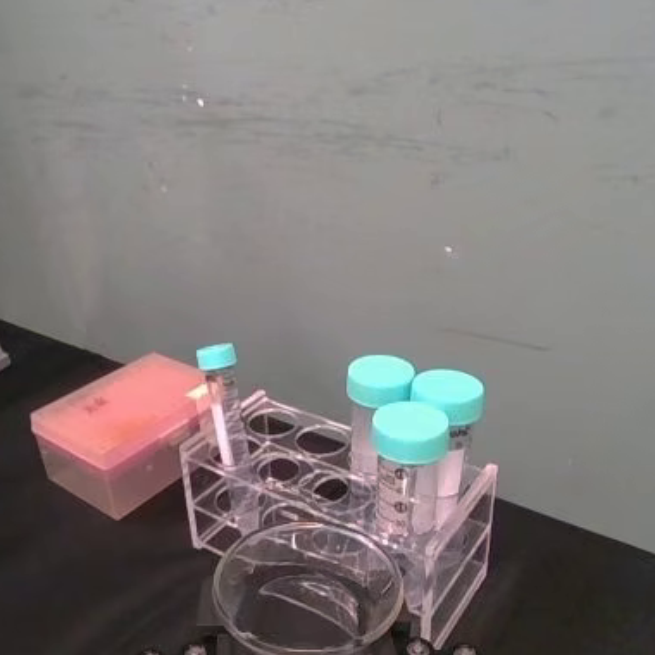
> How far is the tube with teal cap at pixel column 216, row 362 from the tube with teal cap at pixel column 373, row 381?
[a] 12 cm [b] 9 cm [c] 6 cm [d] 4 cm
[b]
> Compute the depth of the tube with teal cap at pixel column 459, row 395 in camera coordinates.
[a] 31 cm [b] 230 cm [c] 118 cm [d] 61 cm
[a]
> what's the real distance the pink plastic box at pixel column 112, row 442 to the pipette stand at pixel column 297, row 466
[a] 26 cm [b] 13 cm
[b]
